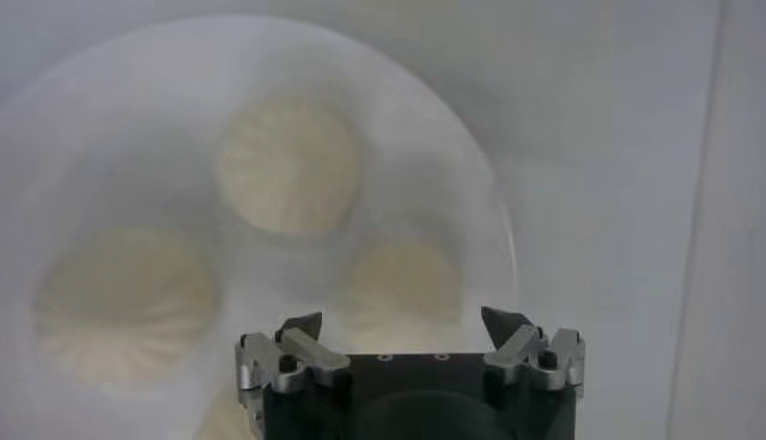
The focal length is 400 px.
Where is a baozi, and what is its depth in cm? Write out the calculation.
Position in the image: (401, 280)
Opposite edges: (342, 297), (459, 293)
Size in the image = √((459 − 342)² + (297 − 293)²) = 117 px
True size ≈ 7.9 cm
Distance = focal length × true size ÷ size in the image = 400 × 7.9 ÷ 117 = 27.0 cm
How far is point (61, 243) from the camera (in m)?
0.203
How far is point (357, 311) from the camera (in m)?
0.255
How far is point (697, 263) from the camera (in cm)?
34.4
